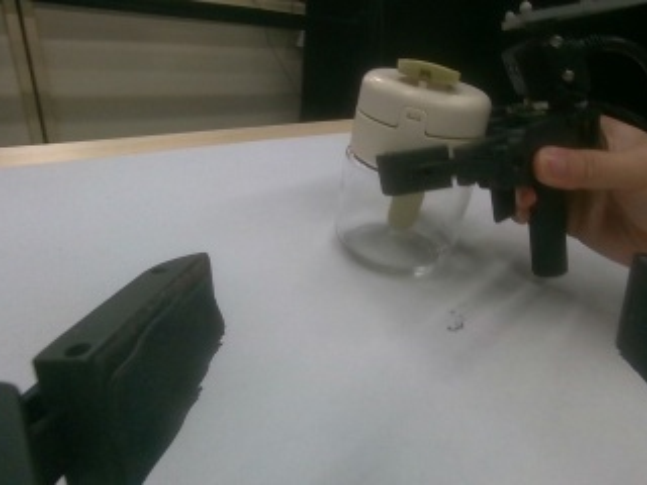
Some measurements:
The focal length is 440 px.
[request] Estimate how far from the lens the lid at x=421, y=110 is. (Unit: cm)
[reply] The lid at x=421, y=110 sits about 23.0 cm away.
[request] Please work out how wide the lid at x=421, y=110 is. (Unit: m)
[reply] About 0.048 m.
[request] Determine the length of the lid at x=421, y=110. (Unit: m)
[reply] It's about 0.073 m long.
